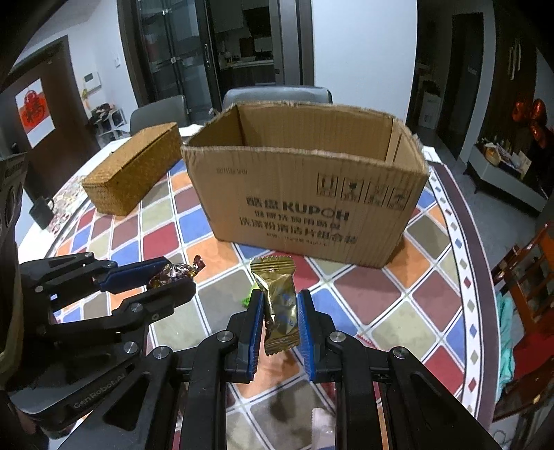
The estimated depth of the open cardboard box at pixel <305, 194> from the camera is 18.5 cm.
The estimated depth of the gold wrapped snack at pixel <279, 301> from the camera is 11.1 cm.
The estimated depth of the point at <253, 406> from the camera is 16.1 cm.
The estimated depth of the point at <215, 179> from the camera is 19.9 cm.
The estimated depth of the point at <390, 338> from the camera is 19.4 cm.
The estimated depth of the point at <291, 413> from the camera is 15.5 cm.
